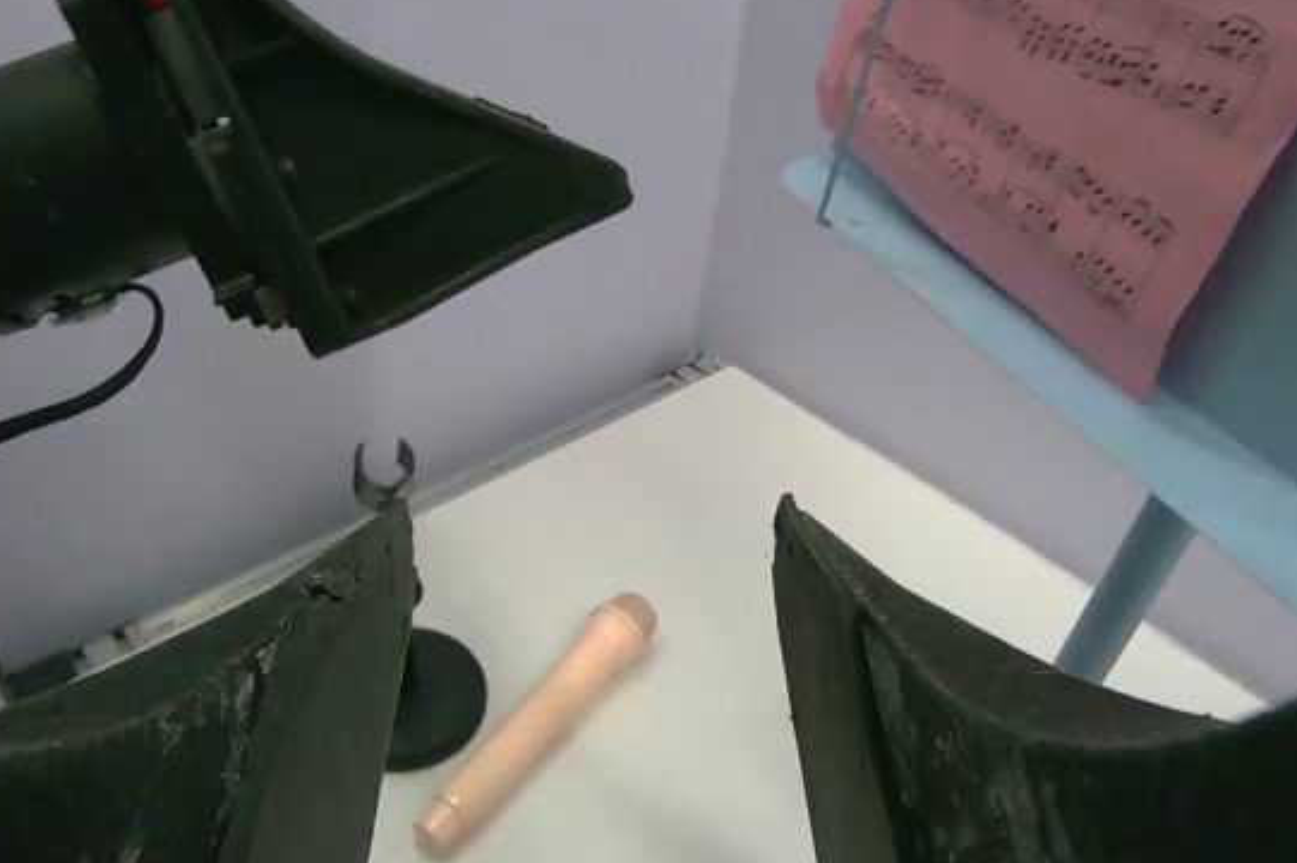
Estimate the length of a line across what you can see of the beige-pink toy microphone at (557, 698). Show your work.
Real size ≈ 23.1 cm
Edge pixels: (420, 844), (647, 603)
Size in pixels = √((647 - 420)² + (844 - 603)²) = 331 px
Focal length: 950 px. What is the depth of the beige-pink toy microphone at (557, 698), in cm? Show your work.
Distance = focal length · real size / size in pixels = 950 · 23.1 / 331 = 66.3 cm
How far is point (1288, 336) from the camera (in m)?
0.234
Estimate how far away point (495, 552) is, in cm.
80.3
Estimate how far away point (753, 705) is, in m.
0.704
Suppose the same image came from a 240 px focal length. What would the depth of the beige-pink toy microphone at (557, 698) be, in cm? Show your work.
Distance = focal length · real size / size in pixels = 240 · 23.1 / 331 = 16.7 cm
